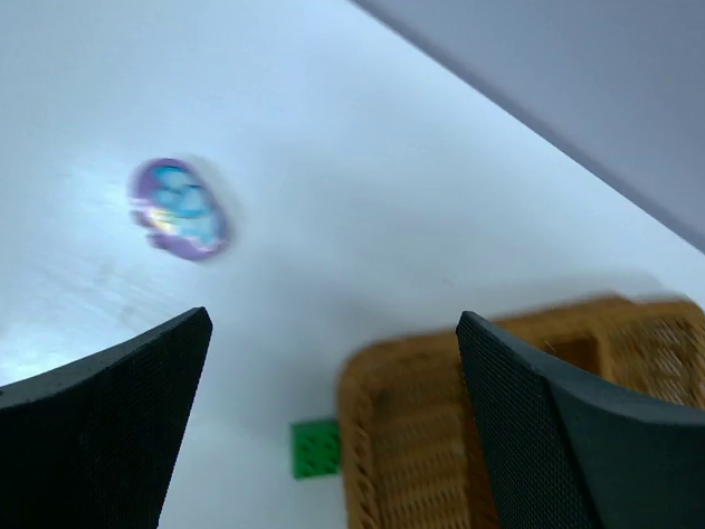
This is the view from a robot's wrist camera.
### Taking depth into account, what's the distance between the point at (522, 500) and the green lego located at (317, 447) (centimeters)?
About 22.0 cm.

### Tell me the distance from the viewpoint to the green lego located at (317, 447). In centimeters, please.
29.4 cm, roughly.

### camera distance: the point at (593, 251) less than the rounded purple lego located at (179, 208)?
no

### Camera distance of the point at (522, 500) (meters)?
Around 0.095 m.

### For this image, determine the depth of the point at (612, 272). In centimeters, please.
Maybe 37.8 cm.

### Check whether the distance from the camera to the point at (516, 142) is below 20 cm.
no

